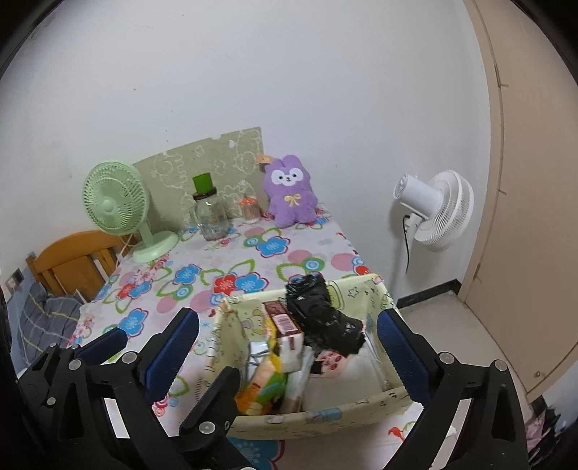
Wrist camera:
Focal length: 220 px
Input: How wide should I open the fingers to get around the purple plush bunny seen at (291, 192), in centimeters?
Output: approx. 13.3 centimeters
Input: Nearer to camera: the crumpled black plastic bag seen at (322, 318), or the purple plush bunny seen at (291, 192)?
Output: the crumpled black plastic bag
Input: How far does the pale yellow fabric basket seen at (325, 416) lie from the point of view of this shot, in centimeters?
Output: approx. 12.7 centimeters
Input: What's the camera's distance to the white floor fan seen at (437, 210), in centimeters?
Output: approx. 58.4 centimeters
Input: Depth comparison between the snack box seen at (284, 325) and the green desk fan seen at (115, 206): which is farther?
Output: the green desk fan
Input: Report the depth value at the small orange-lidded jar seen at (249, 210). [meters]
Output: approx. 0.651 meters
